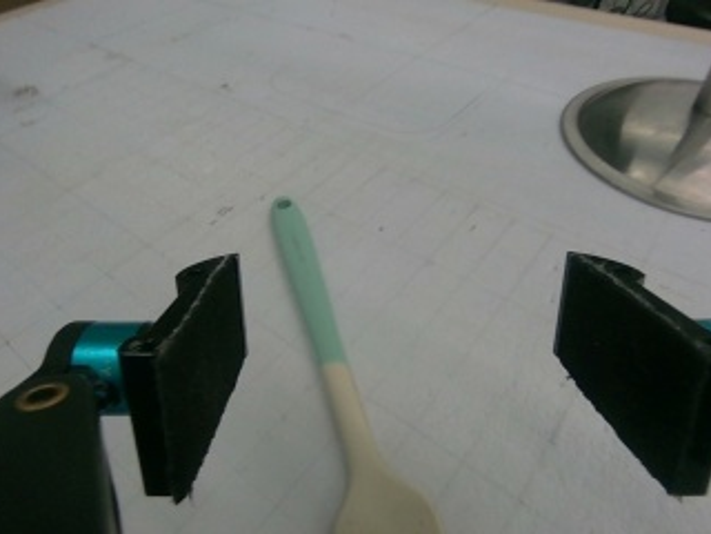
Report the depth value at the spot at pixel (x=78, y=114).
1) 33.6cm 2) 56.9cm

1)

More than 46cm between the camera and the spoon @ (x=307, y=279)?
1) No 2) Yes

1)

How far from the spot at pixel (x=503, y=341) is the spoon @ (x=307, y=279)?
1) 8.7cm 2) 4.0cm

1)

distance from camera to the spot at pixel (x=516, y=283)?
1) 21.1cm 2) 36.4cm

1)

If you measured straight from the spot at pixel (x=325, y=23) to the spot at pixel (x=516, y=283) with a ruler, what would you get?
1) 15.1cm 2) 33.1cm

2)

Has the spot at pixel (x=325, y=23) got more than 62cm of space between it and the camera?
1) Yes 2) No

2)

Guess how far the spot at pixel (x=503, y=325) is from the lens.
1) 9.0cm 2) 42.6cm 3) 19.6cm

3)

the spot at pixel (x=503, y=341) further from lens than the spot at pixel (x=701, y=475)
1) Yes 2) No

1)

